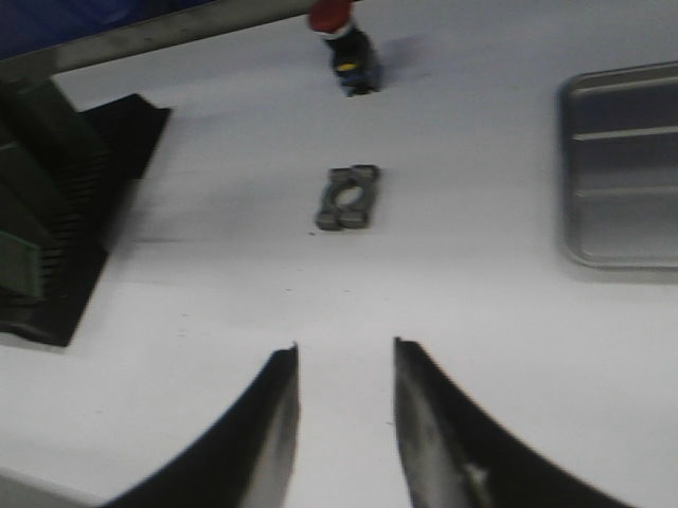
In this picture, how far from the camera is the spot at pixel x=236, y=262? 42.1 centimeters.
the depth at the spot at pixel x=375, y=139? 42.7 centimeters.
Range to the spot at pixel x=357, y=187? 40.2 centimeters.
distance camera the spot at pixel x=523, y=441 27.3 centimeters.
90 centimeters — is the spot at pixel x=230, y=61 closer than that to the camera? Yes.
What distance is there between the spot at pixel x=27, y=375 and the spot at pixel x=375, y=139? 36.1 centimeters.
